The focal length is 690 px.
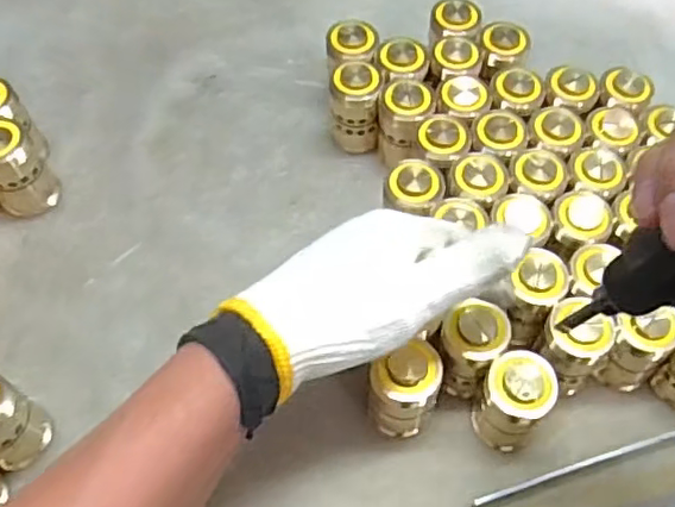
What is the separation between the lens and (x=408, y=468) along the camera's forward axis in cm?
40.5

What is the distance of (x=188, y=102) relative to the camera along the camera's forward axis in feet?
1.814

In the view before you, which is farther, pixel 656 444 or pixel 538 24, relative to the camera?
pixel 538 24

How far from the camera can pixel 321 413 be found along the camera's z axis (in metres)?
0.421

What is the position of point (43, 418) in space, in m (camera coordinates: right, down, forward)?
(-0.171, 0.096, 0.424)

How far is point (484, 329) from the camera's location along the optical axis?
383 mm

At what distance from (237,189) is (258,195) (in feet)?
0.053

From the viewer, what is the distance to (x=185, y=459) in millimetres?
289

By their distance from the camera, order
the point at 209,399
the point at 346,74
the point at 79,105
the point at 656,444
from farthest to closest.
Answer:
the point at 79,105 → the point at 346,74 → the point at 656,444 → the point at 209,399

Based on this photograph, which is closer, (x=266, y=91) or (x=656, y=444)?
(x=656, y=444)

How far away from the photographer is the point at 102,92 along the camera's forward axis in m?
0.559

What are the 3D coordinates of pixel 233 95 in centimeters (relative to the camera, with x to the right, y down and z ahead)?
(-8.1, -12.5, 55.7)

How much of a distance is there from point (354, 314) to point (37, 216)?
0.944 feet

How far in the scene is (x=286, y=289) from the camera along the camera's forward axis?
13.39 inches

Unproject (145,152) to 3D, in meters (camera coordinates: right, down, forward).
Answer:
(-0.142, -0.075, 0.531)

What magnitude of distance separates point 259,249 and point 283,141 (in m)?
0.094

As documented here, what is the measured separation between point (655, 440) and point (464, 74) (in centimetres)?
27.5

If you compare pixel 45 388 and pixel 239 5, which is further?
pixel 239 5

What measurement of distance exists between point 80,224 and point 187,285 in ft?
0.296

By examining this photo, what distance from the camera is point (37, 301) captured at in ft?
1.535

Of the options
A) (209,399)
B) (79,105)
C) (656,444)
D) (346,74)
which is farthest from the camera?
(79,105)

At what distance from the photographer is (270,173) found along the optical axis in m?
0.524

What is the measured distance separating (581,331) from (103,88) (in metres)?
0.407
